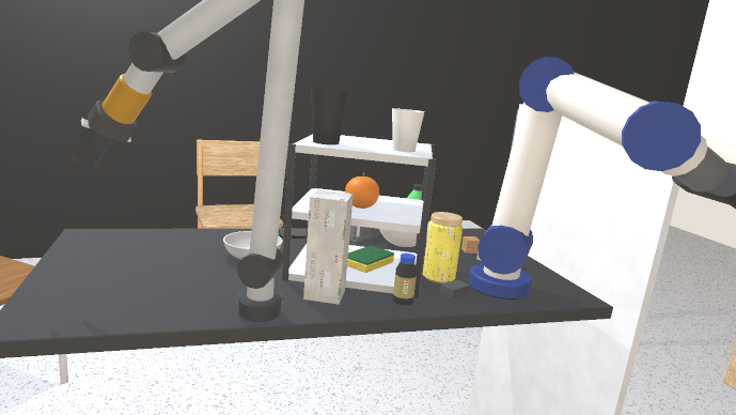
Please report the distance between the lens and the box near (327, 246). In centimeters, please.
100.0 cm
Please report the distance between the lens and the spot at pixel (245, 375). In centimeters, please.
223.0 cm
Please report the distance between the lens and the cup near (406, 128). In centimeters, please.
107.3 cm
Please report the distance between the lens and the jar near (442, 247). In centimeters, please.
115.8 cm
